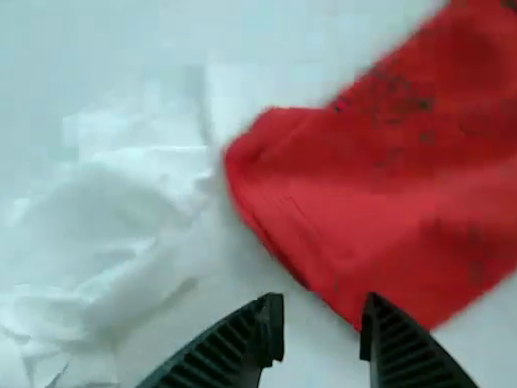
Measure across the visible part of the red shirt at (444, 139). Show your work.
Physical span ≈ 12.2 cm
Edges: (408, 40), (498, 282)
Span in pixels = √((498 - 408)² + (282 - 40)²) = 258 px
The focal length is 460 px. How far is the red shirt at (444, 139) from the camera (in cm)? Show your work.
Depth = focal length × physical span / span in pixels = 460 × 12.2 / 258 = 21.8 cm
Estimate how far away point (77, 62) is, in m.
0.29
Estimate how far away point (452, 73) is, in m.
0.21
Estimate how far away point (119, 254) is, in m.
0.23
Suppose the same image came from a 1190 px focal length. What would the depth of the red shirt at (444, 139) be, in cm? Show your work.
Depth = focal length × physical span / span in pixels = 1190 × 12.2 / 258 = 56.3 cm
